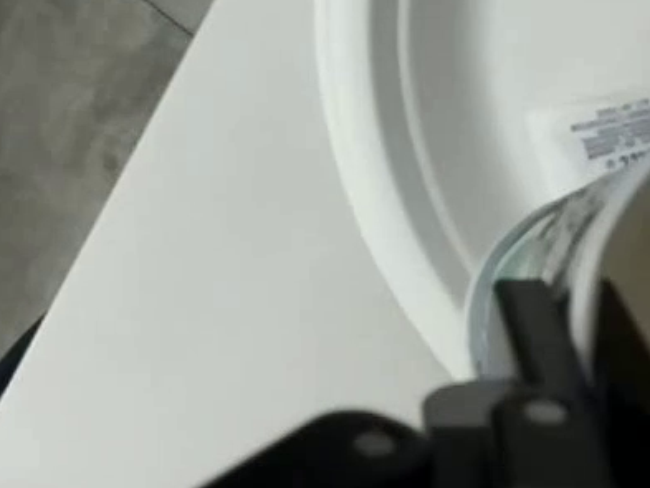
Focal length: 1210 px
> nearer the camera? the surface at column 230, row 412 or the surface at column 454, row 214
The surface at column 454, row 214
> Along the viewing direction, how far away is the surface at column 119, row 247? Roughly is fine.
32 centimeters
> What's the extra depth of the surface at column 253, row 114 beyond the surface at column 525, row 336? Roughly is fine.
15 centimeters
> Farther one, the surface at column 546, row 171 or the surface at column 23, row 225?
The surface at column 23, row 225
